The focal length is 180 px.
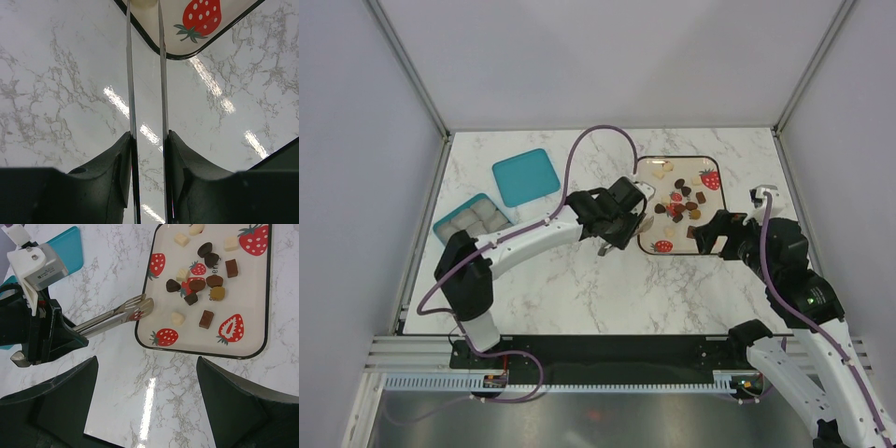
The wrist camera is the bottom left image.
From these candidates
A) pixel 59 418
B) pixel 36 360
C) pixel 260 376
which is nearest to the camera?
pixel 59 418

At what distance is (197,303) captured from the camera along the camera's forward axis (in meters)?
0.402

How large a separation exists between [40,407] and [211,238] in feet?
1.590

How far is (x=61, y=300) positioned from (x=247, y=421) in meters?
0.597

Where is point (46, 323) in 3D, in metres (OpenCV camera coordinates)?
(-0.132, -0.016, 0.234)

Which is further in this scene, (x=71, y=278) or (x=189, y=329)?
(x=71, y=278)

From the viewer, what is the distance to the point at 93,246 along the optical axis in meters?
0.576

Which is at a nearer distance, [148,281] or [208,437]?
[208,437]

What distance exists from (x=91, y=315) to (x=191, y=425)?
1.206 ft

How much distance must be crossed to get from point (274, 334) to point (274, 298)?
71 millimetres

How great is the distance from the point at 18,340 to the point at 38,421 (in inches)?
7.97

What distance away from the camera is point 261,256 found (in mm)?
378

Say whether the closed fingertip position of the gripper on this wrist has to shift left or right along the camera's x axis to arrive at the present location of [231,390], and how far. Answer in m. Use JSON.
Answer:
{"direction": "right", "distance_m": 0.041}

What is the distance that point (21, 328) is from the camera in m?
0.224

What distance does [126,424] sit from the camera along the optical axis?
39.1cm

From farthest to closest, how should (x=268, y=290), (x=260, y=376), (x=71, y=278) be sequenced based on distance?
(x=71, y=278), (x=268, y=290), (x=260, y=376)

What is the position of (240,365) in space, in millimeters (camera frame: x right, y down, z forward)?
(173, 55, 343)

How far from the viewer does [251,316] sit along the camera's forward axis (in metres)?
0.355

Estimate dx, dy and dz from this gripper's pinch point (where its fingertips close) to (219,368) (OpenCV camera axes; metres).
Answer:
(0.047, -0.001, -0.034)

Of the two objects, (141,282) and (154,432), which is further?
(141,282)

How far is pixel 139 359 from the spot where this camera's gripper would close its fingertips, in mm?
272

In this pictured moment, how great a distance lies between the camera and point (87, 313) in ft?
1.676

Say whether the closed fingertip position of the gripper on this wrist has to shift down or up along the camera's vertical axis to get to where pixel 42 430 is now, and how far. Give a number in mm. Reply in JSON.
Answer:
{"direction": "down", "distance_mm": 17}

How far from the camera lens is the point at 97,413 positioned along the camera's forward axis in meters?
0.422

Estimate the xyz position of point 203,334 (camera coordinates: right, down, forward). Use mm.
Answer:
(115, -5, 379)

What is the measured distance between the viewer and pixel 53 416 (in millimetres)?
80

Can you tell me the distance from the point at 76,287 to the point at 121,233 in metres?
0.213
